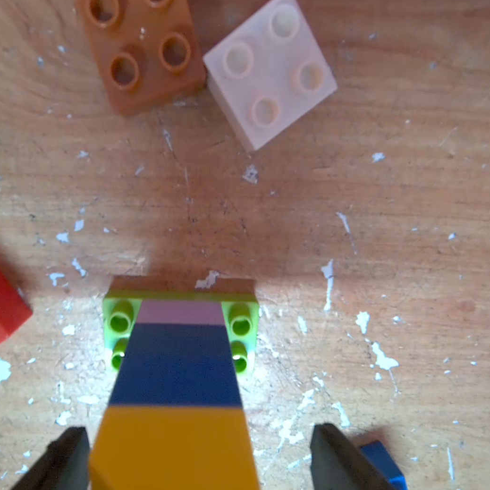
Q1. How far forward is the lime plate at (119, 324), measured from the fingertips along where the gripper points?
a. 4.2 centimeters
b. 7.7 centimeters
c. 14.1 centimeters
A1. a

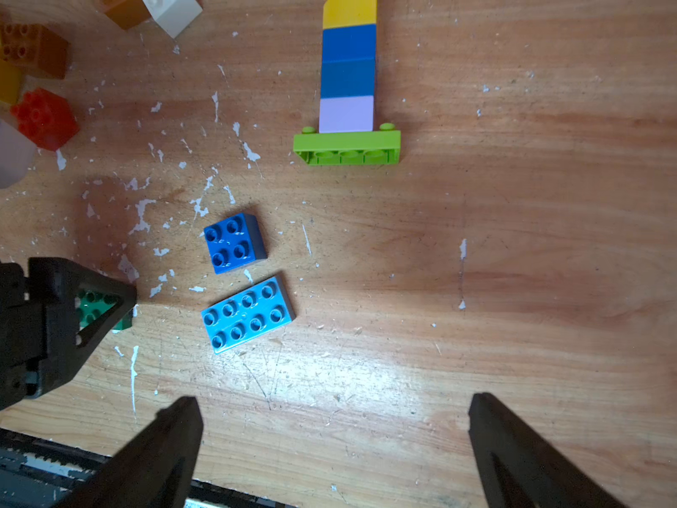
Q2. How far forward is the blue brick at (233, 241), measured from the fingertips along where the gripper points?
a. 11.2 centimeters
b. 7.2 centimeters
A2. a

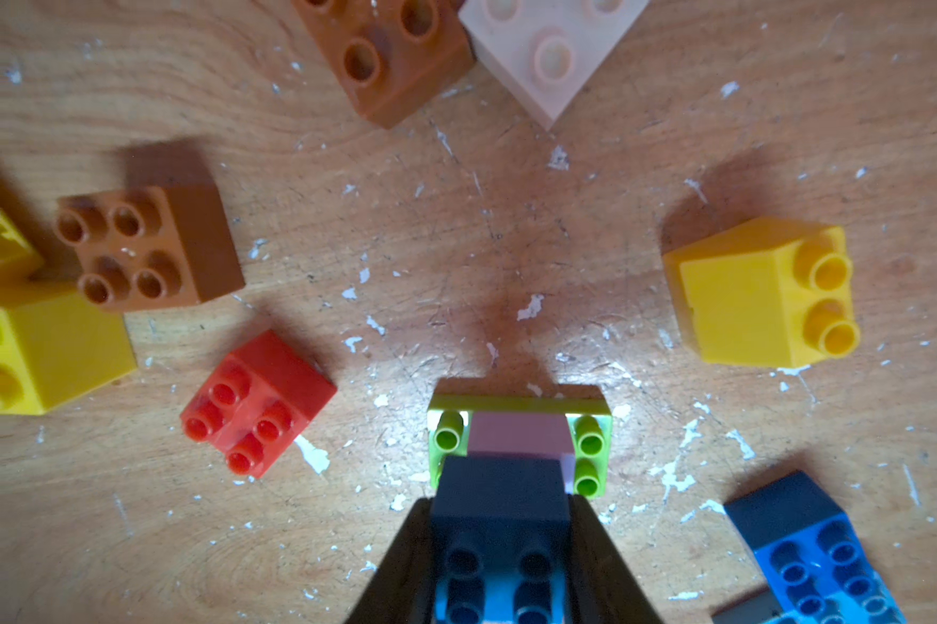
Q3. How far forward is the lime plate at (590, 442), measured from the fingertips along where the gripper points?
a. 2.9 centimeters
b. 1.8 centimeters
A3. a

